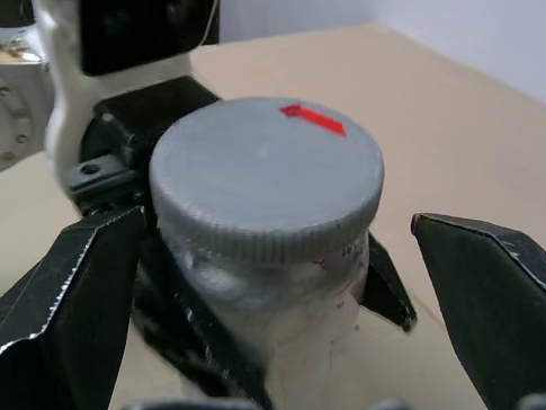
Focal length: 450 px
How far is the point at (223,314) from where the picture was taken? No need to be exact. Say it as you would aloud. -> Nine centimetres
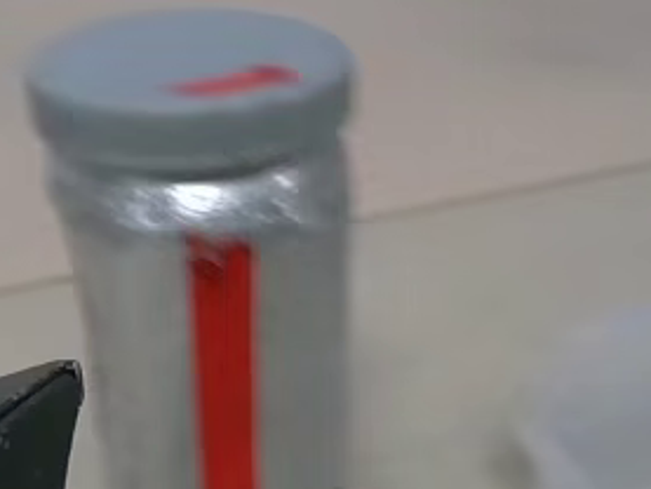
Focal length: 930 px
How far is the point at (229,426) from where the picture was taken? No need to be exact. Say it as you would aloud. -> Fifteen centimetres
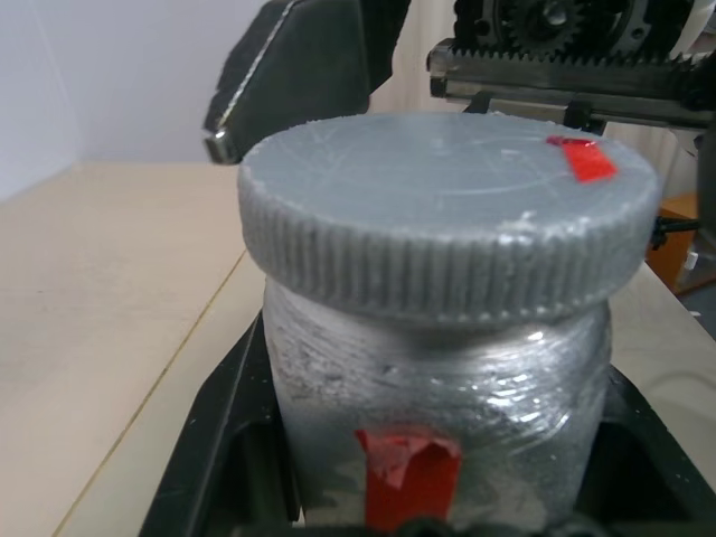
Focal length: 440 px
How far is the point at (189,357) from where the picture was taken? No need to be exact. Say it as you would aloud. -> Thirty centimetres
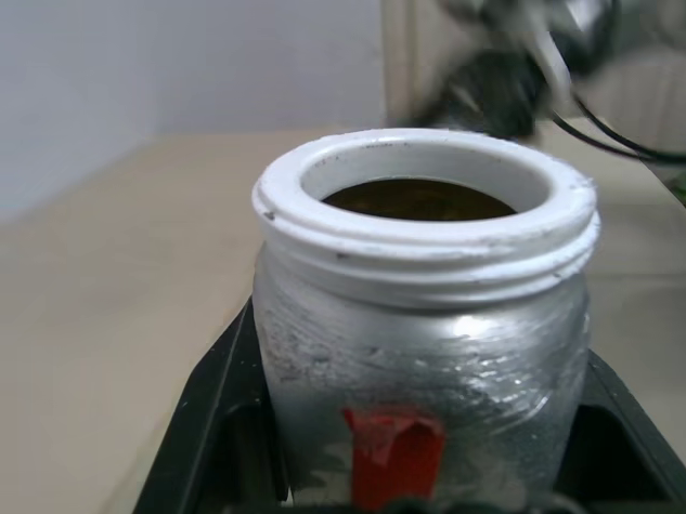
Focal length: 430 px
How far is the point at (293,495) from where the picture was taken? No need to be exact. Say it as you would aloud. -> Seven centimetres
